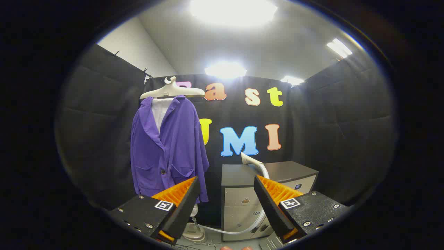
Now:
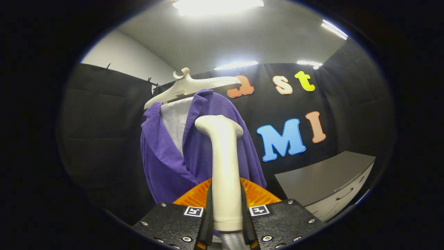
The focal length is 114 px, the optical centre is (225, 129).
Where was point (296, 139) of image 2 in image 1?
[251, 143]
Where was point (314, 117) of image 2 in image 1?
[273, 129]
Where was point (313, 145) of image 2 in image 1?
[267, 151]
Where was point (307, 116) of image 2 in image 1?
[267, 126]
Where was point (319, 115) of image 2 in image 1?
[279, 127]
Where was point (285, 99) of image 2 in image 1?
[250, 109]
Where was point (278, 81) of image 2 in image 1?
[249, 93]
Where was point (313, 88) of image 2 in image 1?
[280, 104]
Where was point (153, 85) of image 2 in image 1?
[147, 76]
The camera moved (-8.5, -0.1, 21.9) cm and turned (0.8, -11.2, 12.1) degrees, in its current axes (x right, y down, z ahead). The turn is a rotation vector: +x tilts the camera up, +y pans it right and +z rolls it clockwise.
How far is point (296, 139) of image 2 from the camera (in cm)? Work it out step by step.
Same point in image 1: (251, 143)
Lens distortion: too large to triangulate
Depth by eye: about 76.3 cm
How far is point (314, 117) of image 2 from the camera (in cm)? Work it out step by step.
Same point in image 1: (273, 129)
Lens distortion: too large to triangulate
Depth by eye: about 74.3 cm
